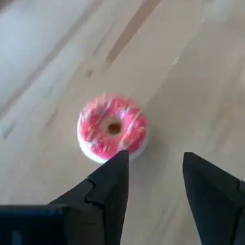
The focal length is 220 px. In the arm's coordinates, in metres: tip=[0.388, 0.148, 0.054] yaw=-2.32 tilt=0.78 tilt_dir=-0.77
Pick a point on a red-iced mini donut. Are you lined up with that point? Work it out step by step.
Red-iced mini donut: pixel (112, 127)
Where the gripper would land, going straight down: (154, 182)
Error right in the picture ~ -0.029 m
Error up in the picture ~ 0.033 m
Picture right, in the arm's axes = (cos(yaw), sin(yaw)) = (cos(-2.32), sin(-2.32)) = (-0.681, -0.732)
Picture up, in the arm's axes = (-sin(yaw), cos(yaw)) = (0.732, -0.681)
Move = error right * picture right + error up * picture up = -0.029 * (-0.681, -0.732) + 0.033 * (0.732, -0.681) = (0.044, -0.001) m
Goal = tip + move = (0.388, 0.148) + (0.044, -0.001) = (0.432, 0.147) m
Length of the move = sqrt(0.044**2 + (-0.001)**2) = 0.044 m
Lined up (within 0.02 m)? 0.044 >= 0.02, so no
